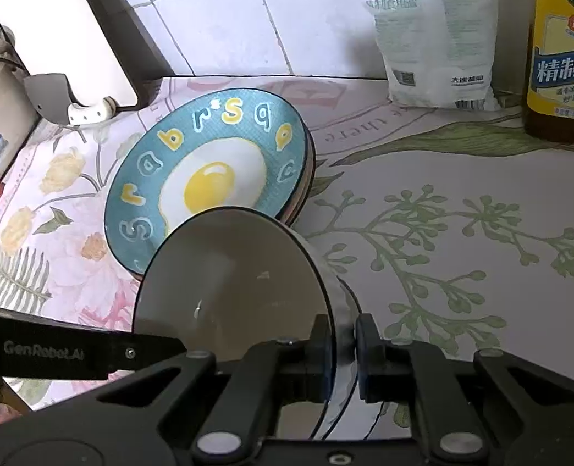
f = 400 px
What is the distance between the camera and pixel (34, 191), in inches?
20.6 in
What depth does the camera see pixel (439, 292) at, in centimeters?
26.3 cm
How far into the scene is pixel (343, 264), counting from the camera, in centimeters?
29.8 cm
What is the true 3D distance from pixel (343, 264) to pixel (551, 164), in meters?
0.187 m
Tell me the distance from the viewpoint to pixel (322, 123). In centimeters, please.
37.6 cm
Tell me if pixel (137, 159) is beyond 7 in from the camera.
yes
